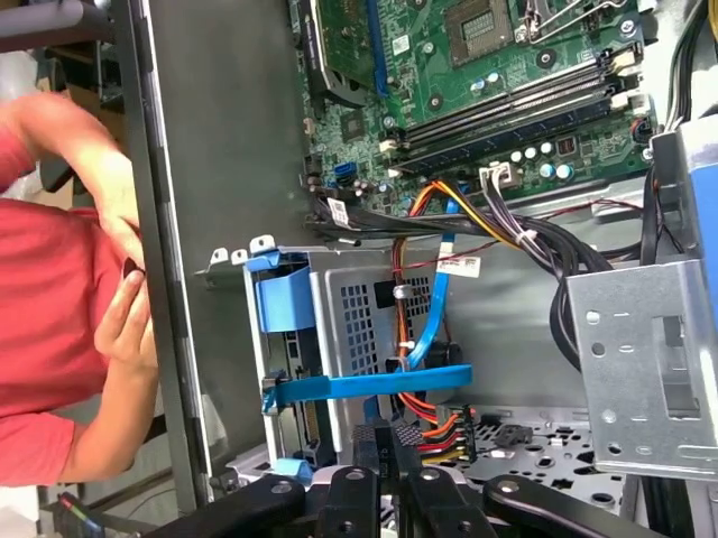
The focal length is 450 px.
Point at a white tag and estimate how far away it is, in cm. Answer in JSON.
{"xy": [467, 266], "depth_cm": 26.5}
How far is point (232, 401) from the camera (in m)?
0.280
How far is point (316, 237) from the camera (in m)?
0.374
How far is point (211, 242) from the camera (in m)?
0.273
